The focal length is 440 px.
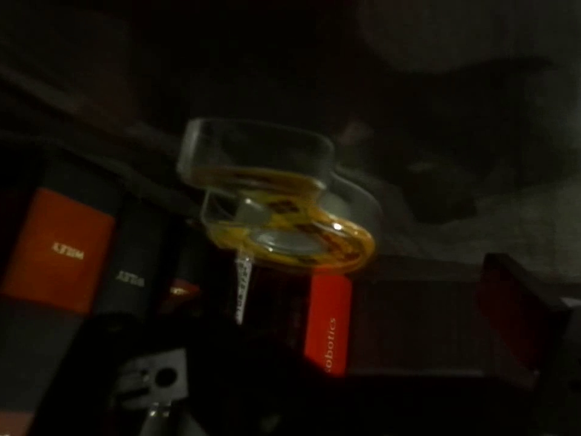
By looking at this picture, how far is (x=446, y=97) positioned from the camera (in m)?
0.102

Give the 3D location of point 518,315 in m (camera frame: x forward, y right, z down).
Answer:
(0.137, 0.069, 0.030)

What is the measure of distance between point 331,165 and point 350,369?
0.158 metres

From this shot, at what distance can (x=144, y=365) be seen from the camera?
0.358 ft

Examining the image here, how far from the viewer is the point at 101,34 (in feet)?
0.329

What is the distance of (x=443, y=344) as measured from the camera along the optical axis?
0.773 feet

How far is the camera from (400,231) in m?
0.186

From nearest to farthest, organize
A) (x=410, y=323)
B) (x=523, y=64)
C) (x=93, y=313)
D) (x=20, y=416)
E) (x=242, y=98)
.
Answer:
1. (x=523, y=64)
2. (x=242, y=98)
3. (x=20, y=416)
4. (x=93, y=313)
5. (x=410, y=323)

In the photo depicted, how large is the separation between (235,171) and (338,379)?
0.207 ft

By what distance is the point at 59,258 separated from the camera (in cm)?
15.3

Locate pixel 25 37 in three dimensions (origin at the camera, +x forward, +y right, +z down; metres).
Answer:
(0.105, -0.064, -0.044)

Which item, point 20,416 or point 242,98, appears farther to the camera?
point 20,416

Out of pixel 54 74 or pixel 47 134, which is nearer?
pixel 54 74

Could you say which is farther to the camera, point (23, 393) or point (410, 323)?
point (410, 323)

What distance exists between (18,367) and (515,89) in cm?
16.0

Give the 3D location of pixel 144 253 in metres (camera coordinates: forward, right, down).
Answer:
(0.187, -0.062, 0.015)

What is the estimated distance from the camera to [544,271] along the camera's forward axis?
8.18 inches

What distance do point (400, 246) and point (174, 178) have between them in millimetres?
104

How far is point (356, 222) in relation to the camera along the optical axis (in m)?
0.149

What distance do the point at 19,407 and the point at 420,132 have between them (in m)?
0.146

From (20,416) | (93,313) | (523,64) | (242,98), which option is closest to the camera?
(523,64)

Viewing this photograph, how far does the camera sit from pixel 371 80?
0.330 feet

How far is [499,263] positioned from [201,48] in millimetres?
116
